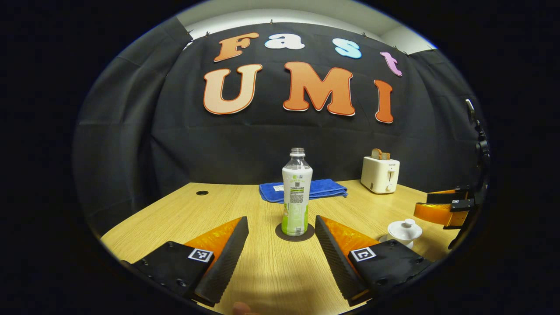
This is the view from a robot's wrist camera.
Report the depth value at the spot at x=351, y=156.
About 66.7 cm
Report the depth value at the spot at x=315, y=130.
About 61.2 cm
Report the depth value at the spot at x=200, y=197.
About 47.8 cm
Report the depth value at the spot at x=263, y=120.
About 58.7 cm
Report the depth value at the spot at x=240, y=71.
About 53.7 cm
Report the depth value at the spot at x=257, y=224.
About 33.3 cm
